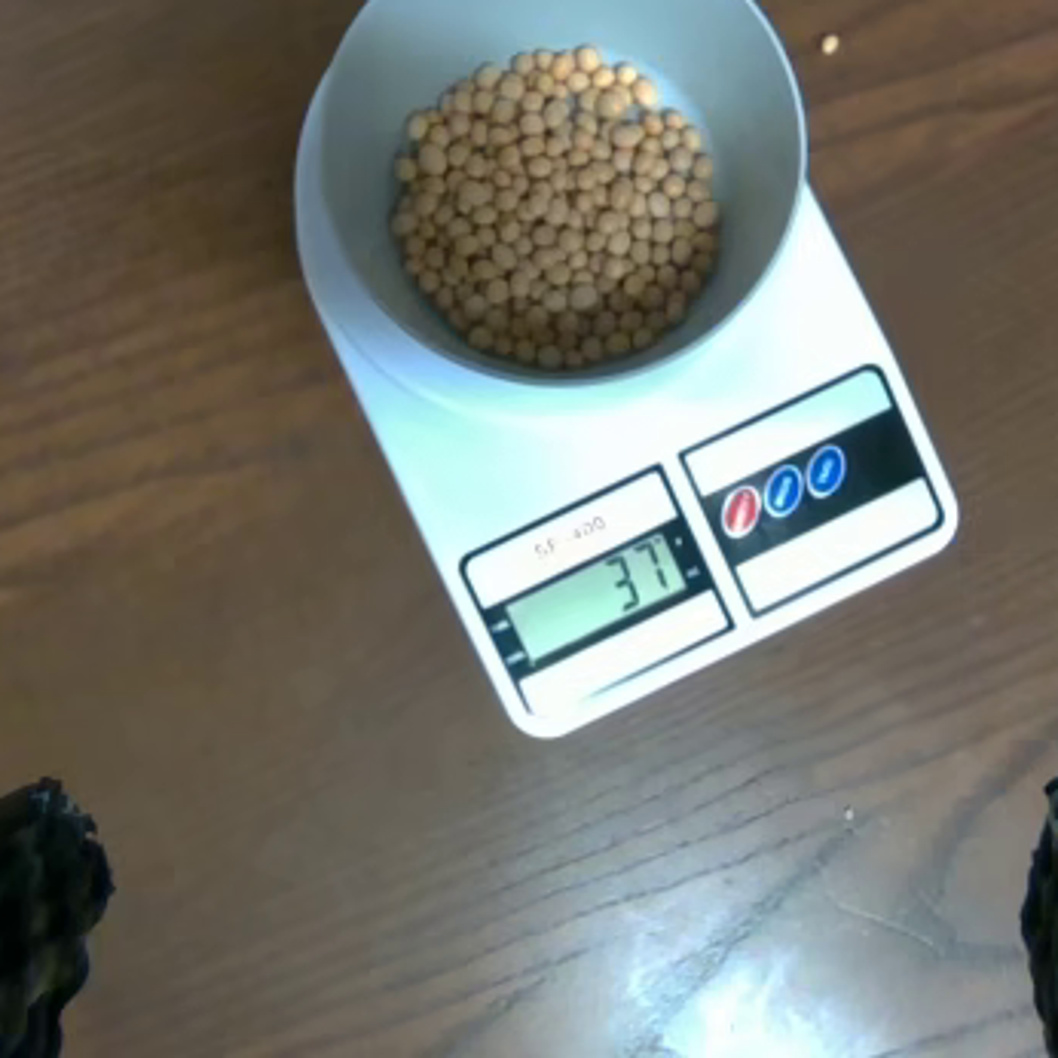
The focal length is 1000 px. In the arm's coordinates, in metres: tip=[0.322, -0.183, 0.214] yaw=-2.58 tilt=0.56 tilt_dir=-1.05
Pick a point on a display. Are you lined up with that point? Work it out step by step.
Display: pixel (610, 588)
Going straight down, the gripper lands at: (549, 691)
Offset right in the image ~ 0.017 m
Offset up in the image ~ 0.031 m
Image right, in the arm's axes = (cos(yaw), sin(yaw)) = (cos(-2.58), sin(-2.58)) = (-0.846, -0.533)
Image up, in the arm's axes = (-sin(yaw), cos(yaw)) = (0.533, -0.846)
Move = offset right * image right + offset up * image up = 0.017 * (-0.846, -0.533) + 0.031 * (0.533, -0.846) = (0.002, -0.035) m
Target = tip + move = (0.322, -0.183) + (0.002, -0.035) = (0.324, -0.218) m
Length of the move = sqrt(0.002**2 + (-0.035)**2) = 0.035 m
Lined up (within 0.02 m)? 0.035 >= 0.02, so no
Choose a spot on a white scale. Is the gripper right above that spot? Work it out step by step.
White scale: pixel (658, 509)
Going straight down, the gripper lands at: (549, 691)
Offset right in the image ~ 0.031 m
Offset up in the image ~ 0.055 m
Image right, in the arm's axes = (cos(yaw), sin(yaw)) = (cos(-2.58), sin(-2.58)) = (-0.846, -0.533)
Image up, in the arm's axes = (-sin(yaw), cos(yaw)) = (0.533, -0.846)
Move = offset right * image right + offset up * image up = 0.031 * (-0.846, -0.533) + 0.055 * (0.533, -0.846) = (0.003, -0.063) m
Target = tip + move = (0.322, -0.183) + (0.003, -0.063) = (0.325, -0.246) m
Length of the move = sqrt(0.003**2 + (-0.063)**2) = 0.063 m
Lined up (within 0.02 m)? 0.063 >= 0.02, so no
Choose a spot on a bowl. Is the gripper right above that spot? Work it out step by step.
Bowl: pixel (460, 13)
Going straight down, the gripper lands at: (549, 691)
Offset right in the image ~ -0.028 m
Offset up in the image ~ 0.182 m
Image right, in the arm's axes = (cos(yaw), sin(yaw)) = (cos(-2.58), sin(-2.58)) = (-0.846, -0.533)
Image up, in the arm's axes = (-sin(yaw), cos(yaw)) = (0.533, -0.846)
Move = offset right * image right + offset up * image up = -0.028 * (-0.846, -0.533) + 0.182 * (0.533, -0.846) = (0.121, -0.139) m
Target = tip + move = (0.322, -0.183) + (0.121, -0.139) = (0.443, -0.322) m
Length of the move = sqrt(0.121**2 + (-0.139)**2) = 0.184 m
Lined up (within 0.02 m)? 0.184 >= 0.02, so no
